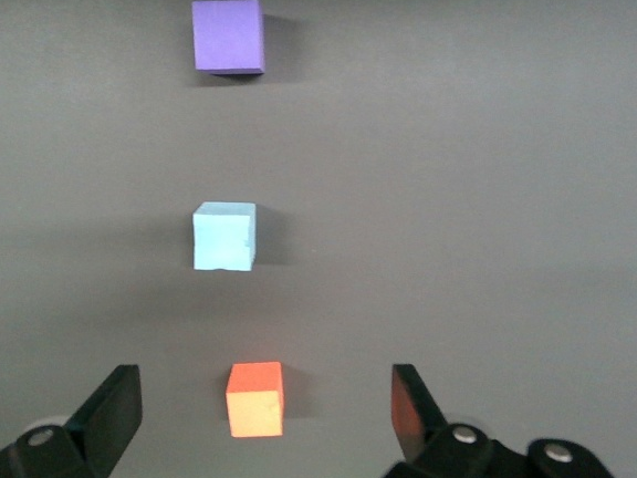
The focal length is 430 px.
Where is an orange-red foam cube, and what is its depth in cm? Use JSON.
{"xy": [256, 399], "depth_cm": 49.2}
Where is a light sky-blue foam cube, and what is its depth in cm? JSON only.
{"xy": [222, 236], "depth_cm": 43.9}
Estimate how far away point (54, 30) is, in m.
0.451
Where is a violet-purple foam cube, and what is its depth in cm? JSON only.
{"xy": [227, 35], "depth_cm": 39.5}
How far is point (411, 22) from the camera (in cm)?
44.1
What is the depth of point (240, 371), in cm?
53.2
